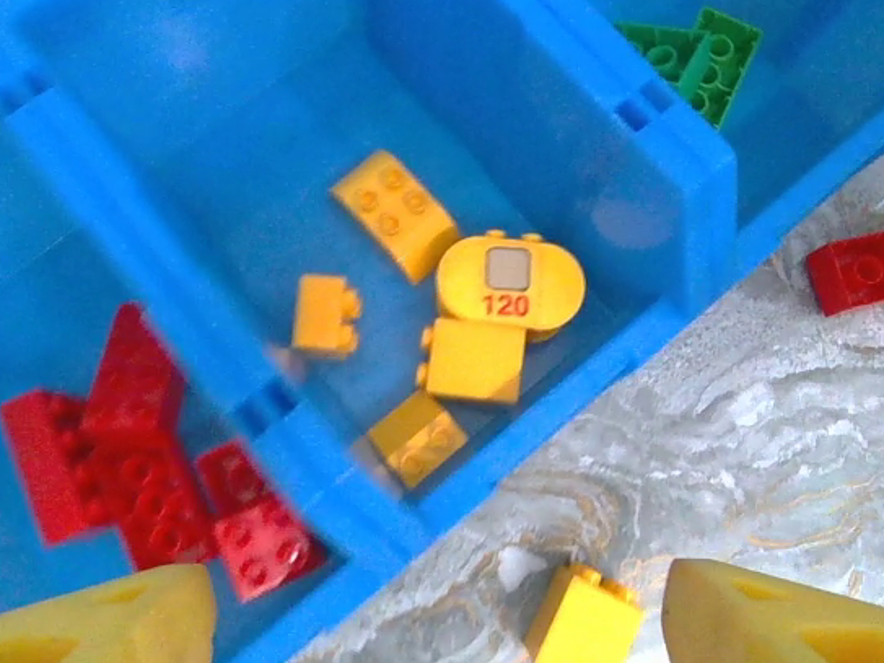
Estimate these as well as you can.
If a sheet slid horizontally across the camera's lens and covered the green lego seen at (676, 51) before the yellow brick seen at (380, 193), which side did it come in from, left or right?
Right.

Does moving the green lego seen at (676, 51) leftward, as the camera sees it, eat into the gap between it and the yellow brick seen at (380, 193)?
Yes.

